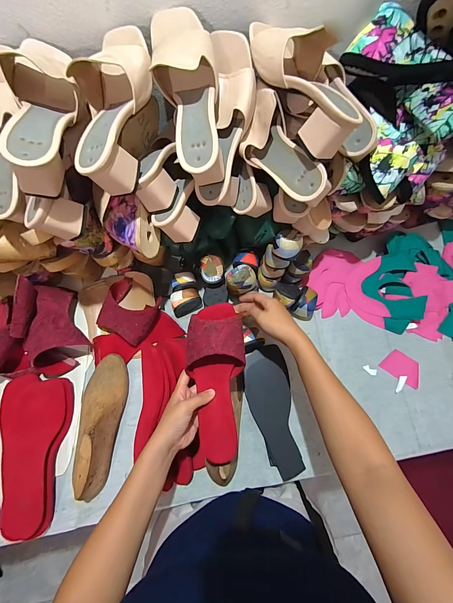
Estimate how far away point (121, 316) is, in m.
0.547
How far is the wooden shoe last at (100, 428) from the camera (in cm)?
50.7
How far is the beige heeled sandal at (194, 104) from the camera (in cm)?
39.8
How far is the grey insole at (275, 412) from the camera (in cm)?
55.0
